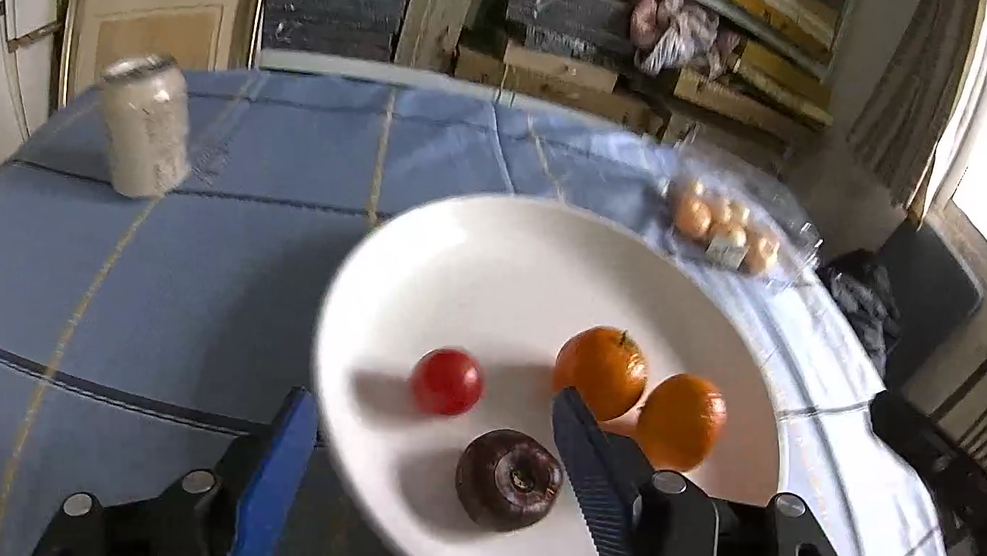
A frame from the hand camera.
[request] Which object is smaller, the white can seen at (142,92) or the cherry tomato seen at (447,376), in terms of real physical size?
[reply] The cherry tomato.
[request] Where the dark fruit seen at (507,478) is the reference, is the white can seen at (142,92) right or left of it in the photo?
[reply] Left.
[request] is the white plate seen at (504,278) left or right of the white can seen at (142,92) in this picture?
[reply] Right.
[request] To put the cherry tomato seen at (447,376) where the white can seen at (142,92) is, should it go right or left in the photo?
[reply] Left.
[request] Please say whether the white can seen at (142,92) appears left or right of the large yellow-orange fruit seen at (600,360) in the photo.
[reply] Left.
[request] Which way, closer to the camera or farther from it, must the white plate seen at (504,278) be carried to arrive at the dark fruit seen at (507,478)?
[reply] Closer.
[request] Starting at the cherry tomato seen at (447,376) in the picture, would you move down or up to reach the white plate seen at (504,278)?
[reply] Up.
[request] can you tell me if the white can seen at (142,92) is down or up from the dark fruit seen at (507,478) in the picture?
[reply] Up.
